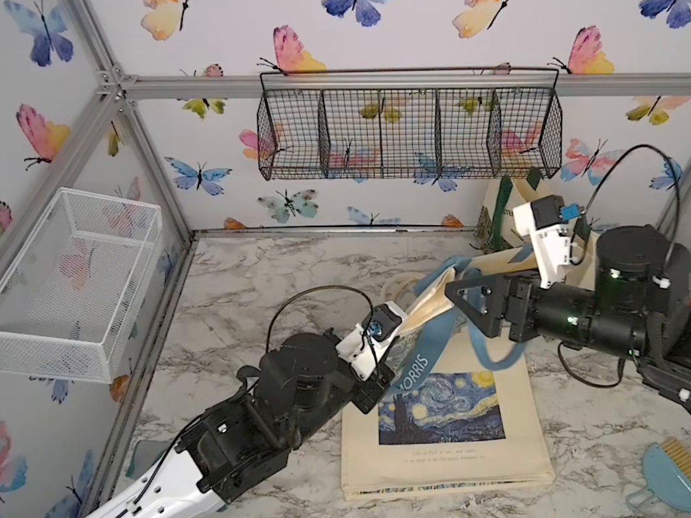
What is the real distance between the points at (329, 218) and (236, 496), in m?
0.861
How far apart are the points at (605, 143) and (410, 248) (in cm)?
49.2
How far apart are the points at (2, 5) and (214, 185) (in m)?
0.498
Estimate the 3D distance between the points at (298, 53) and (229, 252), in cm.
49.7
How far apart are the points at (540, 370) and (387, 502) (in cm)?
39.3
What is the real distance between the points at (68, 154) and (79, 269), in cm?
20.7
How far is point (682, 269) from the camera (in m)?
0.394
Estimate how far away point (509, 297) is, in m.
0.494
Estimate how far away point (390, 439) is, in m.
0.898
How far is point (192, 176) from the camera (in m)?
1.140
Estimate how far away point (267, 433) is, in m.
0.510
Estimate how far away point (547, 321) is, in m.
0.498
